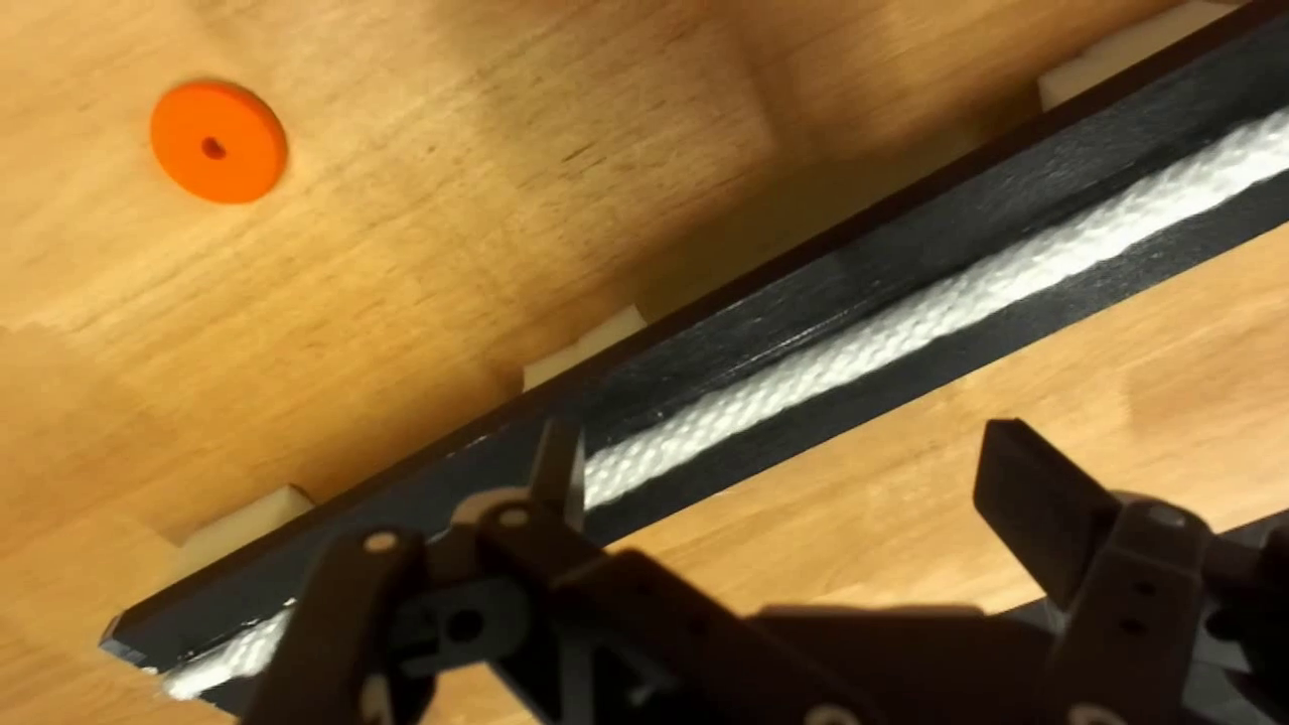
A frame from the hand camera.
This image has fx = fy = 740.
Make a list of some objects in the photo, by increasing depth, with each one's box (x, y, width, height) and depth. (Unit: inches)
black wooden bar: [102, 0, 1187, 672], 7.9 in
white braided rope: [163, 111, 1126, 588], 8.0 in
orange disc: [151, 82, 136, 121], 9.1 in
light wooden block: [1038, 0, 197, 110], 9.2 in
light wooden block: [524, 305, 123, 86], 11.1 in
light wooden block: [173, 486, 140, 95], 12.5 in

